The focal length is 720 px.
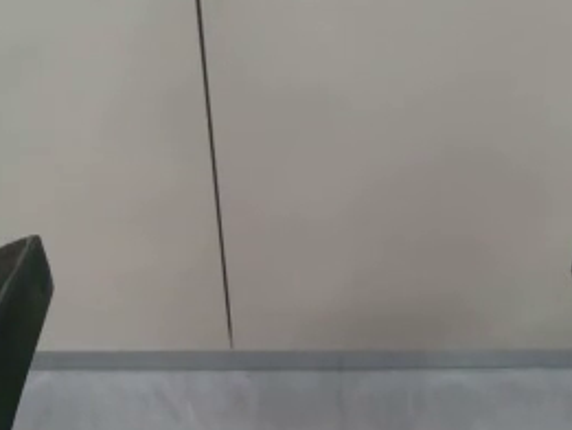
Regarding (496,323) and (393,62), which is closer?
(393,62)

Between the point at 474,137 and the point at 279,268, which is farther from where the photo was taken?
the point at 279,268

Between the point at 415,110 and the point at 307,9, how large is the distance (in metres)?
0.113

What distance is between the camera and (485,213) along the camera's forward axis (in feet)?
1.984

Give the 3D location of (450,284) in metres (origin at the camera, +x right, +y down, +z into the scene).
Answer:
(0.151, 0.065, 0.666)

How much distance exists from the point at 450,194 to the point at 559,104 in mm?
106

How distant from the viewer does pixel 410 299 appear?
2.228 ft

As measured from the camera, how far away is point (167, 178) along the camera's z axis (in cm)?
56.9

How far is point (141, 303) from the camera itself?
0.672 metres

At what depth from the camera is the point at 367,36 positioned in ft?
1.610

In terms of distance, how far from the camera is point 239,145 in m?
0.550

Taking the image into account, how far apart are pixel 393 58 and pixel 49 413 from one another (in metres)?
0.539

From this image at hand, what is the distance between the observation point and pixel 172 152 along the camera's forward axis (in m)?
0.551

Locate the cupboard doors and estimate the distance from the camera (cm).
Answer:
(443,104), 53.0 cm

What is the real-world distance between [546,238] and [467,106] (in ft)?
0.546

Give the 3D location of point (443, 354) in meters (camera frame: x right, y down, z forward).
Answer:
(0.181, 0.161, 0.822)

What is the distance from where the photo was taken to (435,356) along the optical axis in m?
0.821

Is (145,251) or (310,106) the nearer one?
(310,106)
